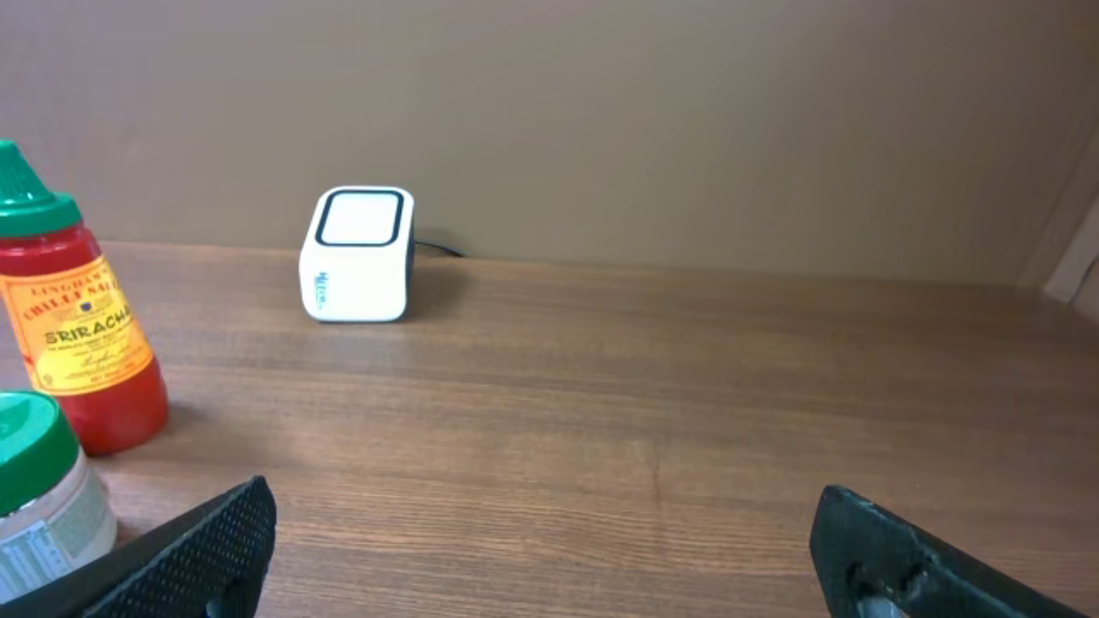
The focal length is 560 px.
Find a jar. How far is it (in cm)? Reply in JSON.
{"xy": [59, 524], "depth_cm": 24.5}
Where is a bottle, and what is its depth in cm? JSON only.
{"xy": [90, 359], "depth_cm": 31.0}
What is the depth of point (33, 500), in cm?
23.3
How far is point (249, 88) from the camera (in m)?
0.557
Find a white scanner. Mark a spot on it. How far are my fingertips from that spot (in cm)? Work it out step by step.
Where the fingertips would meet: at (543, 511), depth ≈ 9.5 cm
White scanner: at (356, 249), depth ≈ 48.0 cm
Forward = object depth − fingertip depth = 48.0 − 9.5 = 38.5 cm
Right of the fingertips ≈ -16.2 cm
Down from the fingertips ≈ -8.4 cm
Total distance = √(forward² + right² + down²) = √(38.5² + (-16.2)² + (-8.4)²) = 42.6 cm
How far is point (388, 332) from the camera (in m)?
0.483
